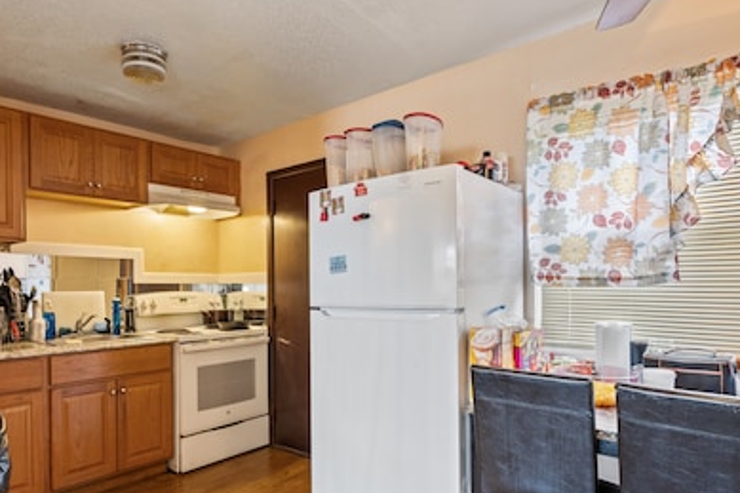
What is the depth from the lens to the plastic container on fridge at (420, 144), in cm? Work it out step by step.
Edge pixels: (422, 112), (422, 169)
Actual size parallel to the image plane ≈ 24.2 cm
Apparent size = 169 - 112 = 57 px
Focal length ≈ 530 px
Depth = focal length × actual size / apparent size = 530 × 24.2 / 57 = 225.0 cm
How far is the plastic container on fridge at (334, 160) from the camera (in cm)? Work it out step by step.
Edge pixels: (334, 134), (337, 186)
Actual size parallel to the image plane ≈ 24.7 cm
Apparent size = √((337 - 334)² + (186 - 134)²) = 52 px
Depth = focal length × actual size / apparent size = 530 × 24.7 / 52 = 251.8 cm
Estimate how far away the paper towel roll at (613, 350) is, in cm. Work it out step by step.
Edge pixels: (613, 321), (612, 379)
Actual size parallel to the image plane ≈ 23.2 cm
Apparent size = √((613 - 612)² + (379 - 321)²) = 58 px
Depth = focal length × actual size / apparent size = 530 × 23.2 / 58 = 212.0 cm
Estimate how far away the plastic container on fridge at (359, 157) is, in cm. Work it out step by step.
Edge pixels: (358, 127), (360, 181)
Actual size parallel to the image plane ≈ 24.2 cm
Apparent size = √((360 - 358)² + (181 - 127)²) = 54 px
Depth = focal length × actual size / apparent size = 530 × 24.2 / 54 = 237.5 cm
